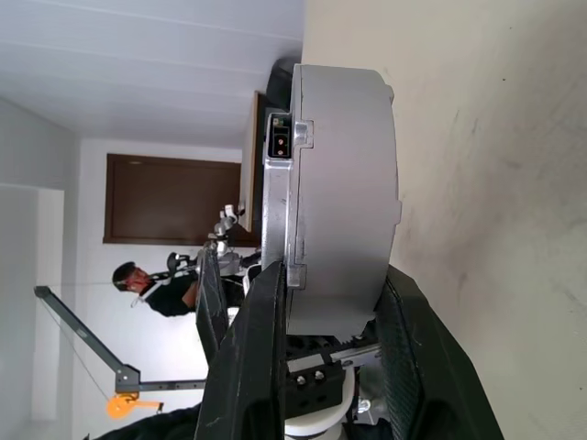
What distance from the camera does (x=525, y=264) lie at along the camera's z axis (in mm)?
171

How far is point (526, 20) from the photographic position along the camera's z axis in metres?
0.176

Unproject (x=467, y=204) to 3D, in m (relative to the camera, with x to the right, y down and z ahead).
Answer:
(0.105, -0.008, 0.212)

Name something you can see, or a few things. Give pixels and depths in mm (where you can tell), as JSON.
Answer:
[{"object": "person", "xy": [150, 285]}, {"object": "drum", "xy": [344, 182], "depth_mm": 84}]

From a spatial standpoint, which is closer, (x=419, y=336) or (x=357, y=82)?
(x=419, y=336)

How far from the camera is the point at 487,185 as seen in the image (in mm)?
197

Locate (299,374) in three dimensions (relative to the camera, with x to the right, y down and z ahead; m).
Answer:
(0.005, 0.076, 0.175)

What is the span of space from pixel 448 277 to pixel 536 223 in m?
0.071

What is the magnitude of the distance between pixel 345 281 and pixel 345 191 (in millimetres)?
22

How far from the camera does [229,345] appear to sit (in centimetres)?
7.0

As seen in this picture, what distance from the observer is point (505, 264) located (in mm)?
182

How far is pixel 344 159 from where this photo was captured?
0.085 m

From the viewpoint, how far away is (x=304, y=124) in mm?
88

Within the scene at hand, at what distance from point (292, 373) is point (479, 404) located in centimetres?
12.7

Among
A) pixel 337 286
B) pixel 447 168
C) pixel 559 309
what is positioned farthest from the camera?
pixel 447 168

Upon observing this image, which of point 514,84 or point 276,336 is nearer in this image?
point 276,336

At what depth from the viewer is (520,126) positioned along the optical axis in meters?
0.176

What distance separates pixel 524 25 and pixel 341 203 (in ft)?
0.551
